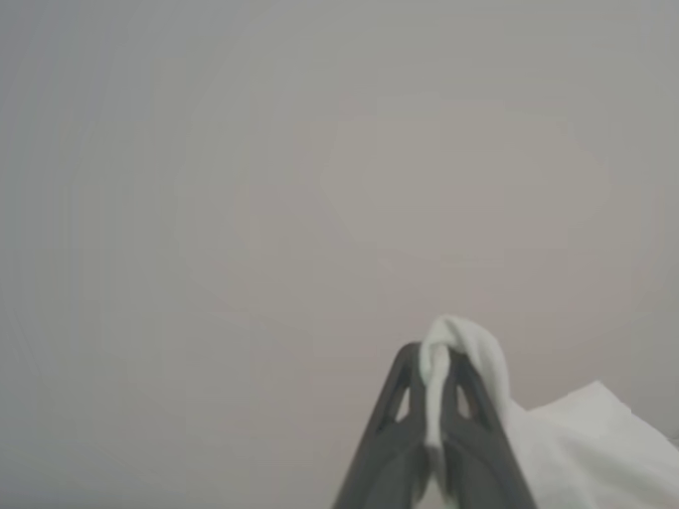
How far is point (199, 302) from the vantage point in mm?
349

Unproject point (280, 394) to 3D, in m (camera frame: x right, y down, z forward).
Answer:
(-0.044, 0.106, 0.382)

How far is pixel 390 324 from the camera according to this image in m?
0.370

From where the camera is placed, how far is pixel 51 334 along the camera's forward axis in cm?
35.0

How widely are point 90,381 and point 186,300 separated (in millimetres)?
90

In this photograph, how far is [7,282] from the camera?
33.5cm

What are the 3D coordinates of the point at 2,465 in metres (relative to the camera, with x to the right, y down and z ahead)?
(-0.236, 0.150, 0.382)

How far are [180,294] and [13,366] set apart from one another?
118mm

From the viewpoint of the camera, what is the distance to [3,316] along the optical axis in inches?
13.49

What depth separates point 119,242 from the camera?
13.02 inches

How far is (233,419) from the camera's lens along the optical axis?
0.387 meters

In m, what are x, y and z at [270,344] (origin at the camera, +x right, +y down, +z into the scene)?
(-0.048, 0.064, 0.366)

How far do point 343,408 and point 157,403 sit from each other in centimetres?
13.4

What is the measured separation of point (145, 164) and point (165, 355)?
133 mm

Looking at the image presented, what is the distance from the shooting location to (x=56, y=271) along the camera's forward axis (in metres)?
0.335

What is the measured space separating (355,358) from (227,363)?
0.300ft

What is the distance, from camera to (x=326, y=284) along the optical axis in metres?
0.352

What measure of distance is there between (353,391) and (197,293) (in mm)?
138
